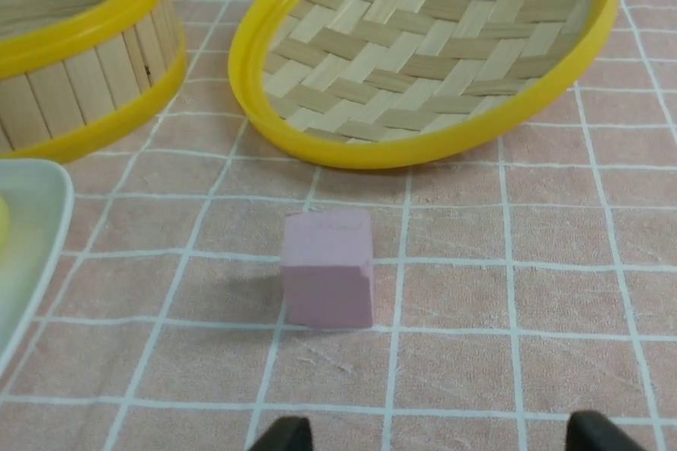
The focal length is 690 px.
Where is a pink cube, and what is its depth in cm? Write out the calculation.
Location: (325, 248)
Edges: (327, 211), (327, 328)
Apparent size = 328 - 211 = 117 px
Physical size ≈ 4.8 cm
Depth = focal length × physical size / apparent size = 690 × 4.8 / 117 = 28.3 cm
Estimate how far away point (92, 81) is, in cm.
36.0
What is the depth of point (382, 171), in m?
0.360
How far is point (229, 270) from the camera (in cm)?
30.9
